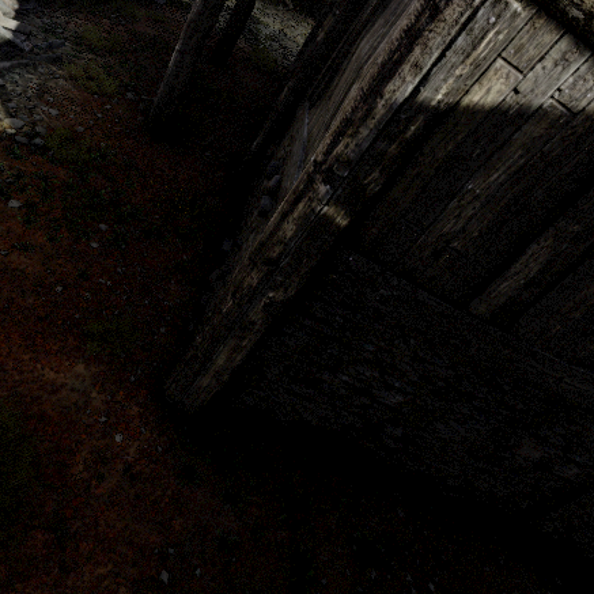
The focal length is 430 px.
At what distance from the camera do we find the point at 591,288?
3.92 m

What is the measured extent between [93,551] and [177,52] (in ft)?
23.8

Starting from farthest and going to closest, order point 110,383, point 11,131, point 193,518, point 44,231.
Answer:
point 11,131 > point 44,231 > point 110,383 > point 193,518

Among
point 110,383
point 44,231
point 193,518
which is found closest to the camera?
point 193,518

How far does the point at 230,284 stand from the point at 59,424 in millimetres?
2303

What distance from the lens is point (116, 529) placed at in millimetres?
4075

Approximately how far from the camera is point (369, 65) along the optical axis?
3458mm

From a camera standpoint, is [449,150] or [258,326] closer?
[449,150]

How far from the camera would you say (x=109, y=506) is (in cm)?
416

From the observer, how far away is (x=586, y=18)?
2682 millimetres

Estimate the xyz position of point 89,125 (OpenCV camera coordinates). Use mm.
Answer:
(-3690, -3027, 7315)

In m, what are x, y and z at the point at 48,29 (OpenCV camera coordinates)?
(-5.22, -5.60, 8.53)

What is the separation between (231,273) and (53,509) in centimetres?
290

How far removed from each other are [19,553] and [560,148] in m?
5.36

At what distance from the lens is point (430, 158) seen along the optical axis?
333 centimetres

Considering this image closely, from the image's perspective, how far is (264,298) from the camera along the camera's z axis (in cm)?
382

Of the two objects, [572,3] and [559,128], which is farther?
[559,128]

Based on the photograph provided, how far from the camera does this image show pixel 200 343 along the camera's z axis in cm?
432

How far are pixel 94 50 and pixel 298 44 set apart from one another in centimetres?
1020

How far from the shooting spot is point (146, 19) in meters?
11.3

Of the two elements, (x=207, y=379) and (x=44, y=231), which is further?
(x=44, y=231)

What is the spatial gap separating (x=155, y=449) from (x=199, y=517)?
819 millimetres

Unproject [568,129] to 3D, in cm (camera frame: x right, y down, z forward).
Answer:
(190, -119, 315)
